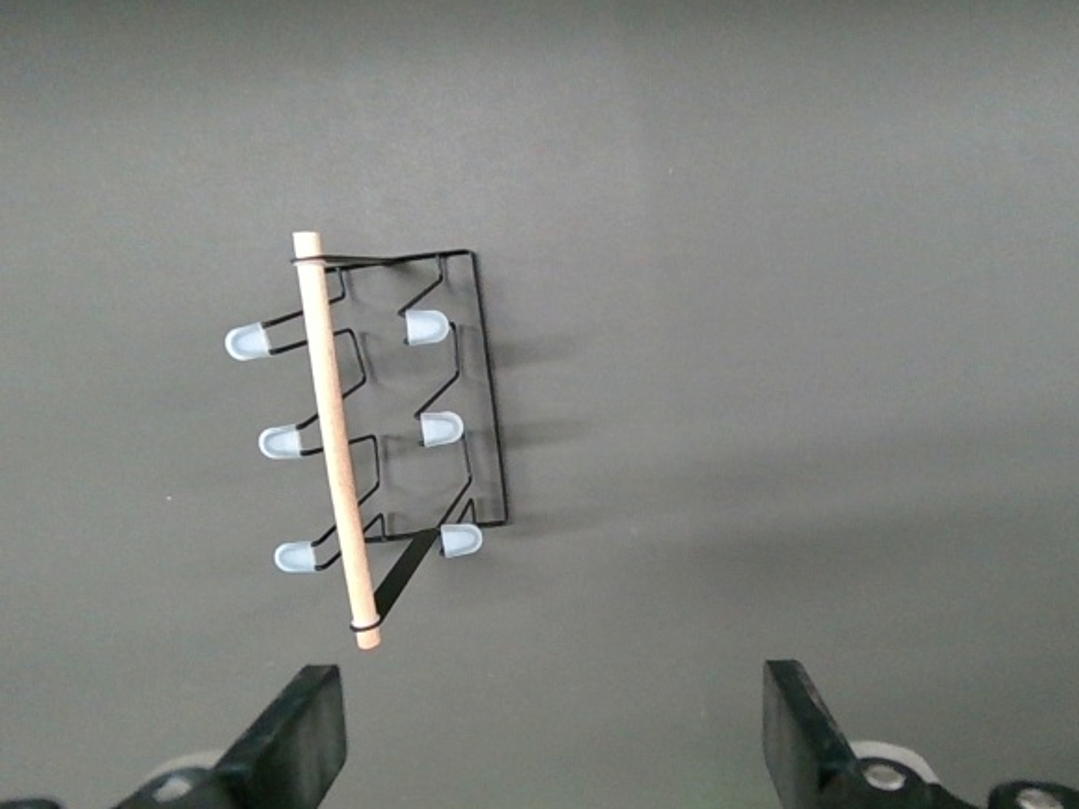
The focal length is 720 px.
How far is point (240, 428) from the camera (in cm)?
59.4
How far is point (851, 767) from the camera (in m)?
0.109
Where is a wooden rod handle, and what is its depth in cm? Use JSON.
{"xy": [307, 242], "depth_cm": 39.8}
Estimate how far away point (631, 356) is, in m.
0.585
